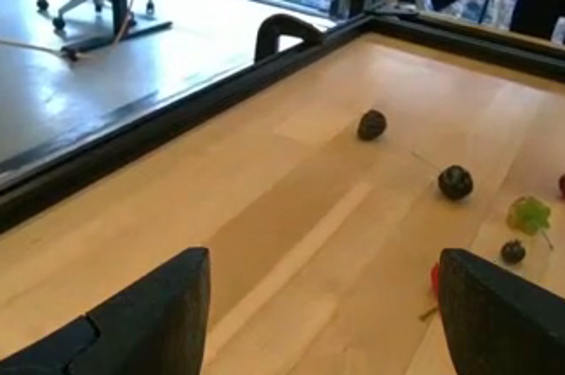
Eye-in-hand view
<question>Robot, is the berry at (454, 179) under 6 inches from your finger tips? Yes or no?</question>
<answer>no</answer>
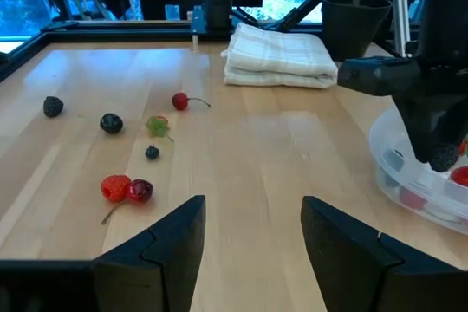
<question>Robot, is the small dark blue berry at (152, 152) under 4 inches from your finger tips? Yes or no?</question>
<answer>no</answer>
